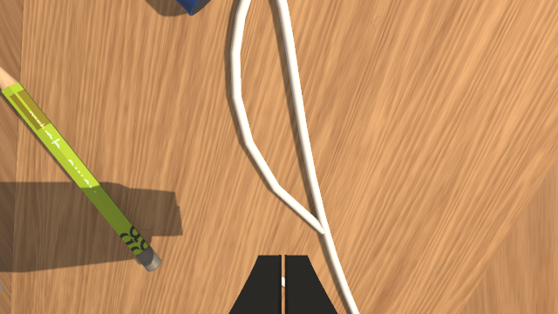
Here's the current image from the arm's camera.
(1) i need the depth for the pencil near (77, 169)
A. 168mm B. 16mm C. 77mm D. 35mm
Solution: A.
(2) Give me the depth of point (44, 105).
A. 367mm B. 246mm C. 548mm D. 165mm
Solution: D.
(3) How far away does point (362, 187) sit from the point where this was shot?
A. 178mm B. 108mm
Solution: A.
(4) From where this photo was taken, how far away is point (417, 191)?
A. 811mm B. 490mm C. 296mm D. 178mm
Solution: D.
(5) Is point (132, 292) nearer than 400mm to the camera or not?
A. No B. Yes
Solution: B.
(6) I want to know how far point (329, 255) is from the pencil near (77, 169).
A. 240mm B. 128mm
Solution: B.
